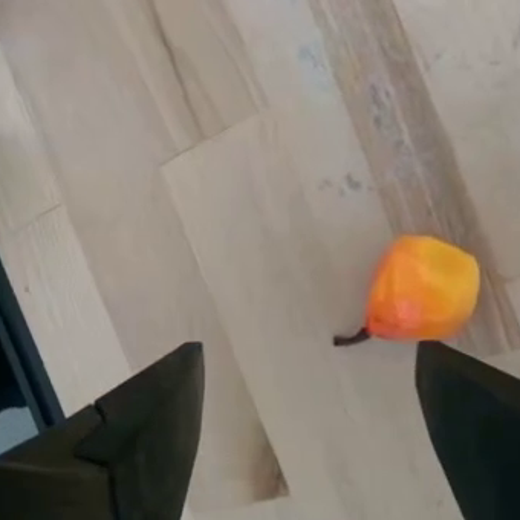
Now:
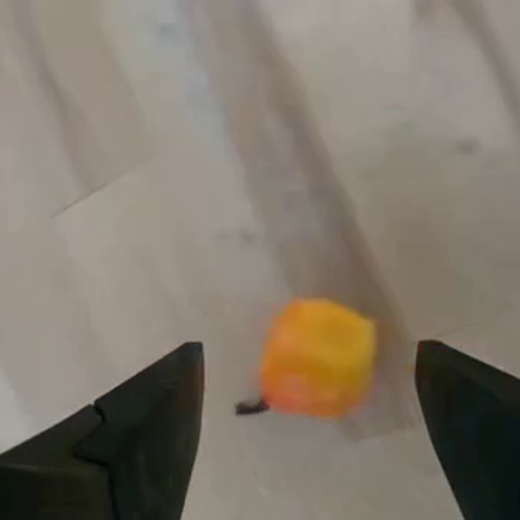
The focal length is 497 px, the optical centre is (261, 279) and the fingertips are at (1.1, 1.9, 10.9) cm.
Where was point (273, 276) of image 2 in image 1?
[376, 218]
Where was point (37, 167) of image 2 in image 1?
[144, 119]
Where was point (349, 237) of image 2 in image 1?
[451, 182]
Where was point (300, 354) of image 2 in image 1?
[401, 287]
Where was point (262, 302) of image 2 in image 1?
[364, 241]
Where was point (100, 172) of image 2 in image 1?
[208, 124]
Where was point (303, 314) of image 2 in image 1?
[406, 250]
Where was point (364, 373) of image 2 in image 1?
[465, 304]
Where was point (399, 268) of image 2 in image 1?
[498, 210]
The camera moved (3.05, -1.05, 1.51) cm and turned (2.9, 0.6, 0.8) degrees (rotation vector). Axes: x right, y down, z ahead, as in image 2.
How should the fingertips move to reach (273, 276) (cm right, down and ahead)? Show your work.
Same point in image 1: (376, 218)
Lens distortion: small
With the camera's turn undone = (376, 218) rotated by (-2.9, -0.6, -0.8) degrees = (369, 242)
Shift in x = 369 - 273 = 96 px
Pixels from centre = 369 - 261 = 108 px
Depth = (focal length · move right - pixels from centre · move ahead) / shift = (497 · 3.05 - 108 · 1.51) / 96 = (1515.85 - 163.08) / 96 = 1352.77 / 96 = 14.1 cm
Right of the camera = (x - centre x) · depth / focal length = (273 - 261) · 14.1 / 497 = 0.3 cm
Down from the camera = (y - centre y) · depth / focal length = (276 - 279) · 14.1 / 497 = -0.1 cm
Offset = (right, down, depth) - fingertips = (0.3, -0.1, 14.1) - (1.1, 1.9, 10.9) = (-0.8, -2.0, 3.2) cm
If I closed now, would that point be between the fingertips? no
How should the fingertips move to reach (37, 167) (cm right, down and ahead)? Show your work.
Same point in image 1: (144, 119)
Lens distortion: small
With the camera's turn undone = (144, 119) rotated by (-2.9, -0.6, -0.8) degrees = (138, 148)
Shift in x = 138 - 37 = 101 px
Pixels from centre = 138 - 261 = -123 px
Depth = (focal length · move right - pixels from centre · move ahead) / shift = (497 · 3.05 - (-123) · 1.51) / 101 = (1515.85 - (-185.73)) / 101 = 1701.58 / 101 = 16.8 cm
Right of the camera = (x - centre x) · depth / focal length = (37 - 261) · 16.8 / 497 = -7.6 cm
Down from the camera = (y - centre y) · depth / focal length = (167 - 279) · 16.8 / 497 = -3.8 cm
Offset = (right, down, depth) - fingertips = (-7.6, -3.8, 16.8) - (1.1, 1.9, 10.9) = (-8.7, -5.7, 5.9) cm
If I closed now, would that point be between the fingertips? no
